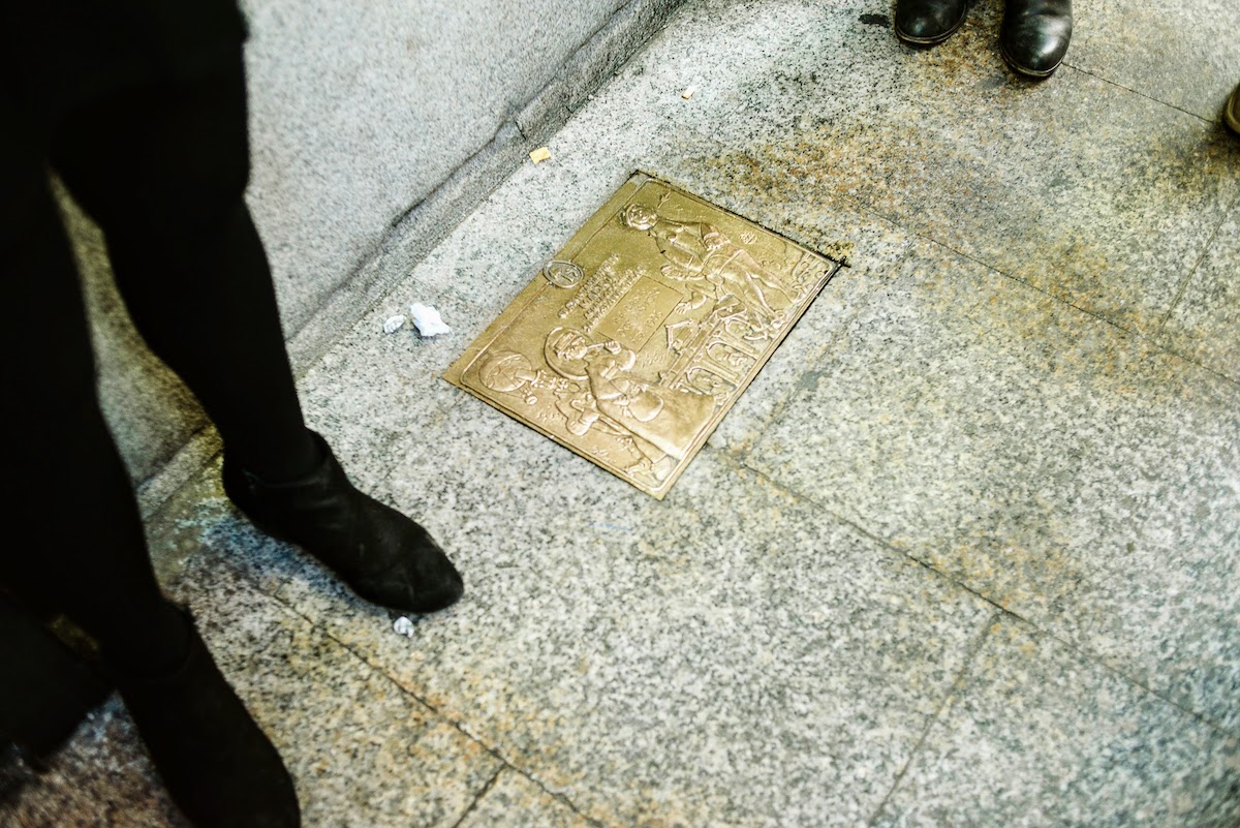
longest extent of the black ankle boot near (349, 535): 25 cm
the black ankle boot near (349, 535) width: 7 cm
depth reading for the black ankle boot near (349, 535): 111 cm
